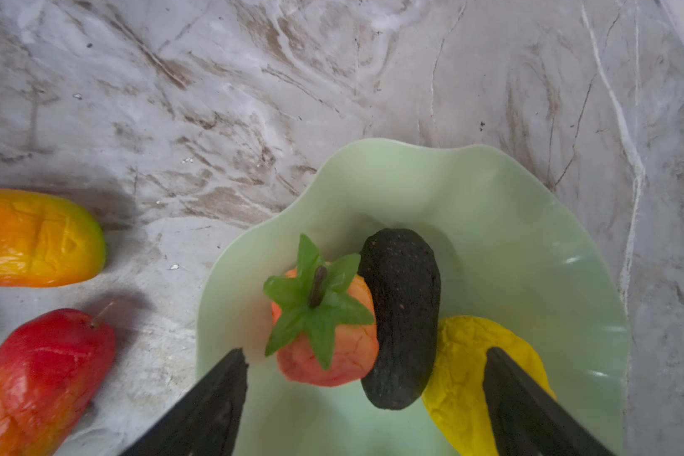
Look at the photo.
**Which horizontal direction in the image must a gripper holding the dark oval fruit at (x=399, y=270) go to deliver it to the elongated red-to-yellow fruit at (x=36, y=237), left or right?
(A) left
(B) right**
A

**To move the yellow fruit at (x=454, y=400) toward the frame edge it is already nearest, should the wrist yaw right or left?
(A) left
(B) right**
A

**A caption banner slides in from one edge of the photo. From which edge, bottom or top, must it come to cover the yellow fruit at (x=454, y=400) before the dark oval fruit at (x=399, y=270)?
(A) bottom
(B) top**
A

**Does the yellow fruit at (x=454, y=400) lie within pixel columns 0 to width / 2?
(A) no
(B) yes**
A

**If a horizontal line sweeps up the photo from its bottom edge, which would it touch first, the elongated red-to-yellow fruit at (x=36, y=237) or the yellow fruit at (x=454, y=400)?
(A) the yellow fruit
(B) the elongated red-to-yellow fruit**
A

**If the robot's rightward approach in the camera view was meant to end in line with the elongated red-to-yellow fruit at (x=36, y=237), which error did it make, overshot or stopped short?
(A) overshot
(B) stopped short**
A

